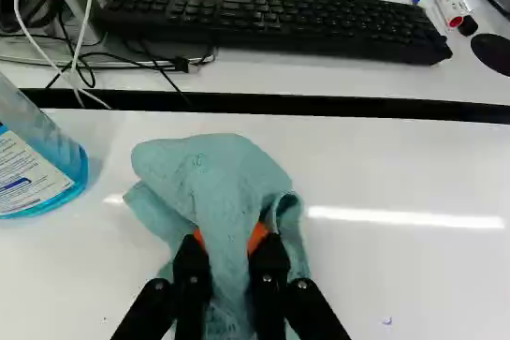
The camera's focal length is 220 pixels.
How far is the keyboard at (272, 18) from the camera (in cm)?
28.5
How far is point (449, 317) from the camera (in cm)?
18.4
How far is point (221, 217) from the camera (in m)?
0.120
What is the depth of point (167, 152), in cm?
14.6
